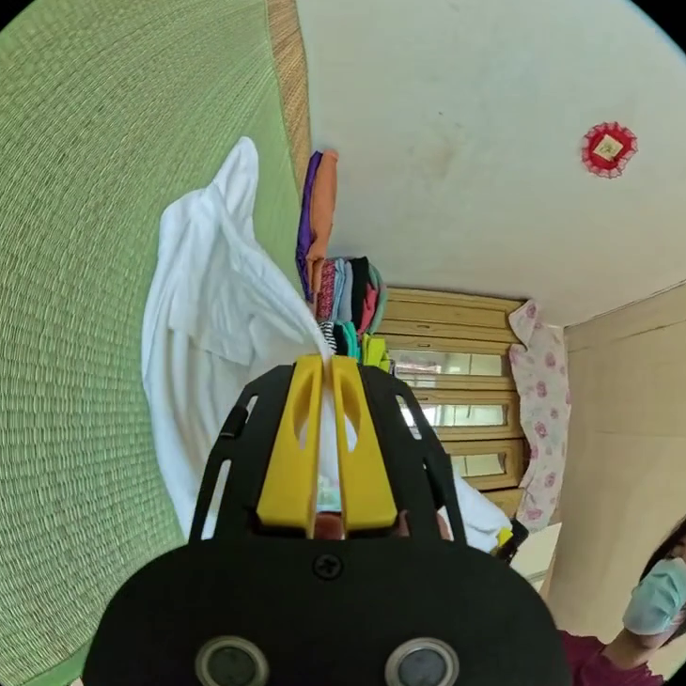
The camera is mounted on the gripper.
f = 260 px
Where along the depth axis is the surface at (476, 154), counting from the camera (meters)?
0.86 meters
How far into the scene is the surface at (459, 298), counting from the camera (meters)?
2.18 meters
For my depth test, please say which of the surface at (524, 240) and the surface at (495, 350) is the farther object.
the surface at (495, 350)
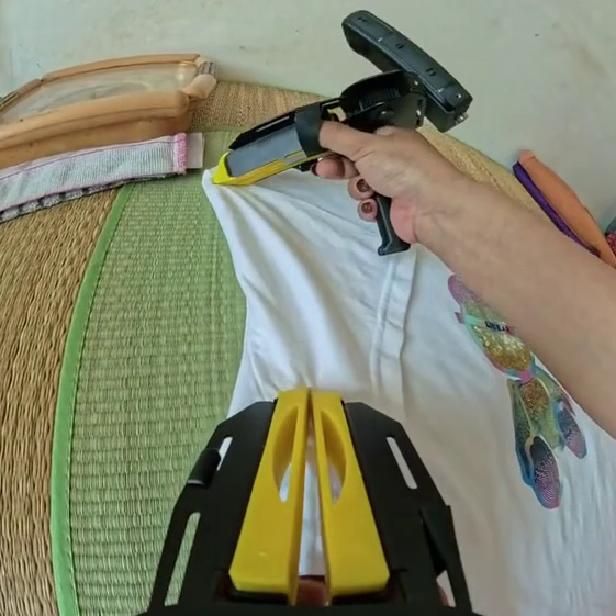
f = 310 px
Where along the depth axis is the surface at (526, 544), counting from the camera (meters)?
0.18 meters
How far into the scene is the surface at (214, 387), counting from the camera (meters)?
0.21 meters
For my depth test, please say which of the surface at (527, 541) and the surface at (208, 165) is the farther object.
the surface at (208, 165)
